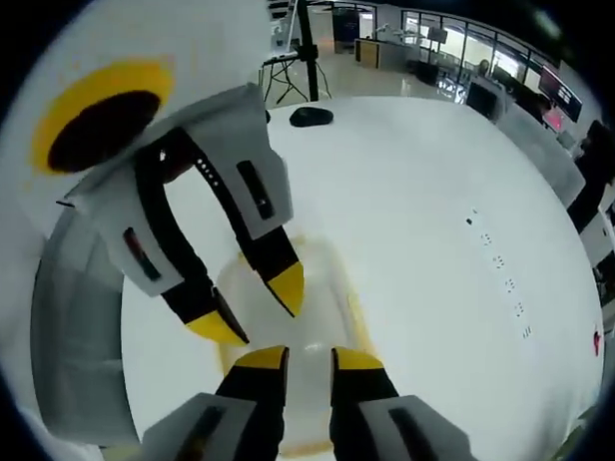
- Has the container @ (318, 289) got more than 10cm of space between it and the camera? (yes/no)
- Yes.
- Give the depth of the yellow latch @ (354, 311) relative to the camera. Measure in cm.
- The camera is 21.5cm from the yellow latch @ (354, 311).
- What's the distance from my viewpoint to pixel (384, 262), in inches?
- Approximately 9.6in.
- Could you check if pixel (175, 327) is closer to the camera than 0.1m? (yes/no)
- No.
